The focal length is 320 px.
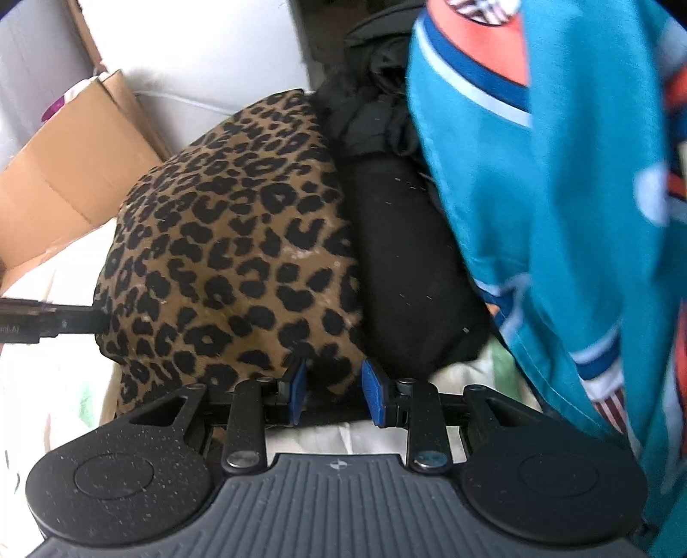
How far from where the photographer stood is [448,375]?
0.185 meters

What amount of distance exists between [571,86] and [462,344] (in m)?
0.154

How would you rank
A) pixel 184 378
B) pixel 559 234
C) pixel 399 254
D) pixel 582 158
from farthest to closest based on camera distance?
pixel 399 254 → pixel 184 378 → pixel 559 234 → pixel 582 158

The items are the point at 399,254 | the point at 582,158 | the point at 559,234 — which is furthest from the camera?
the point at 399,254

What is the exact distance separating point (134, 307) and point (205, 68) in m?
0.288

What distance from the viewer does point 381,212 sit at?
0.736 ft

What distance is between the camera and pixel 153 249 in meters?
0.193

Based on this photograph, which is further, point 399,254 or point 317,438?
point 399,254

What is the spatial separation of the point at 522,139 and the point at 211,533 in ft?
0.537

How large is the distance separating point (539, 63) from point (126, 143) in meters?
0.422

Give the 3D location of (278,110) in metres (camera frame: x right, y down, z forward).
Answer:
(-0.061, -0.180, 0.277)

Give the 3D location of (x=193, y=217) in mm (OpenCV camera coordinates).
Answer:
(-106, -55, 211)

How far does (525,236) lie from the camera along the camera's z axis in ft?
0.468

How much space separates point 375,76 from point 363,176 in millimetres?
112

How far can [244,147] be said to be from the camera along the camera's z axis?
0.873ft

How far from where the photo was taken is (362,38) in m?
0.226

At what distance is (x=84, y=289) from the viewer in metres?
0.292

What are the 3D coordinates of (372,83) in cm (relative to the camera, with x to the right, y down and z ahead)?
(3.2, -21.1, 27.3)

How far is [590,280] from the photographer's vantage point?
103 mm

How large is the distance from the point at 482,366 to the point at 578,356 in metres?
0.072

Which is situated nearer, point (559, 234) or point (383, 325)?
point (559, 234)

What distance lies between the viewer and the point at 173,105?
1.016 ft

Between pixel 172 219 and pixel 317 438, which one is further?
pixel 172 219
